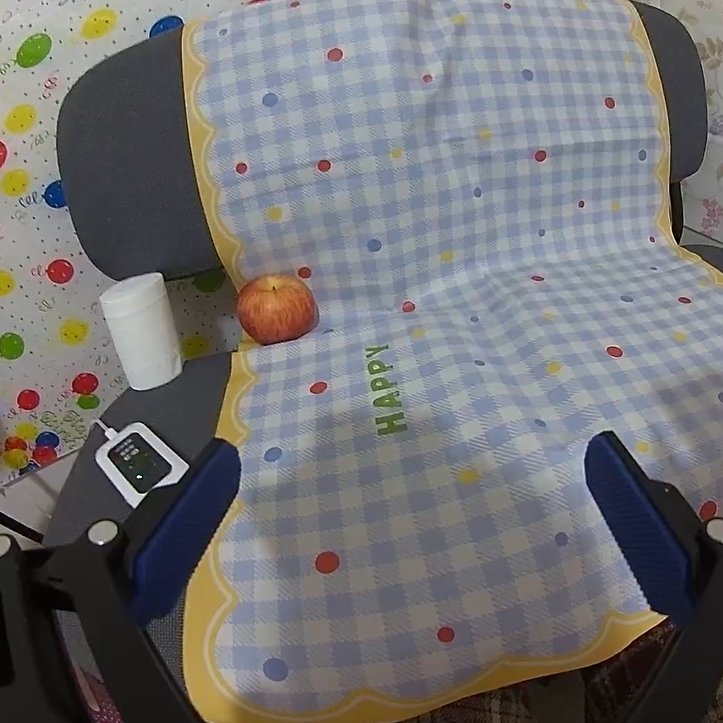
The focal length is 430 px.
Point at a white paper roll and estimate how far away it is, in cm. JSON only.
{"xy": [135, 308], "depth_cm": 35.7}
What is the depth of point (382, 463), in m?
0.289
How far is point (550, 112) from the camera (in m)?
0.438
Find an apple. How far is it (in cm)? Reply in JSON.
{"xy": [278, 310], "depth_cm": 41.1}
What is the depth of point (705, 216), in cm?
62.1
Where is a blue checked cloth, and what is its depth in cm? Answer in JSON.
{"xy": [456, 162], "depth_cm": 43.5}
